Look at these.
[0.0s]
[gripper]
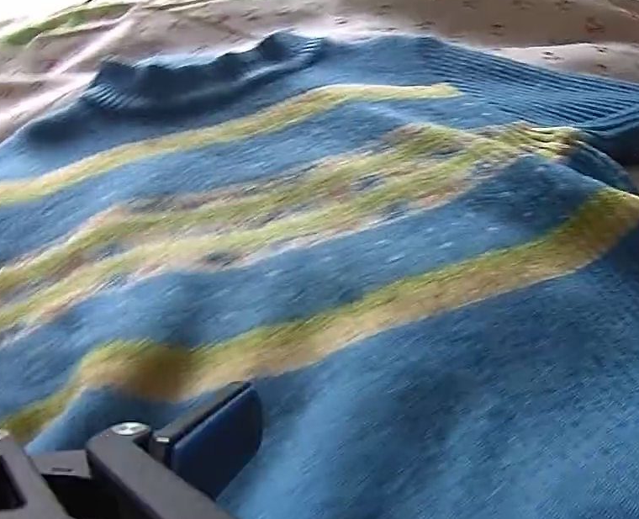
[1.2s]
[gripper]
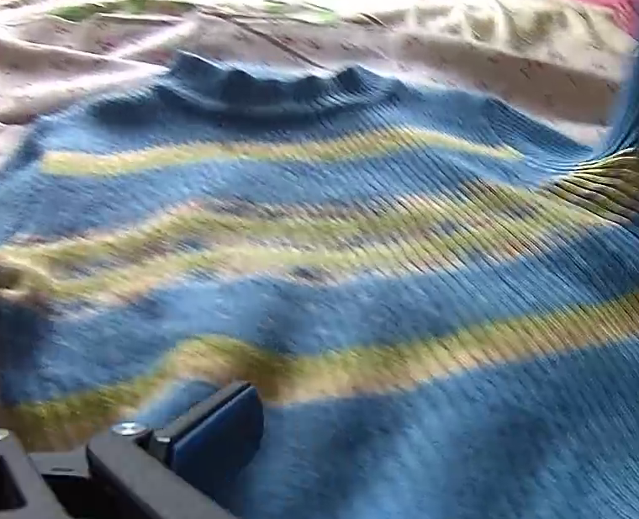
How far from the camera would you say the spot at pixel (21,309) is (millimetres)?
Around 208 mm
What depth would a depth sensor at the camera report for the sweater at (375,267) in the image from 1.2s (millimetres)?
Around 268 mm
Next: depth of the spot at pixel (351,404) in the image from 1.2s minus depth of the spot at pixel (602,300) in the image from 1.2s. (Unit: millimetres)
Around -52 mm
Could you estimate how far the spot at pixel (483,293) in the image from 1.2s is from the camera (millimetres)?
Around 256 mm
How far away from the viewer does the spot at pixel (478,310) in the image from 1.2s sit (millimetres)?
Around 247 mm
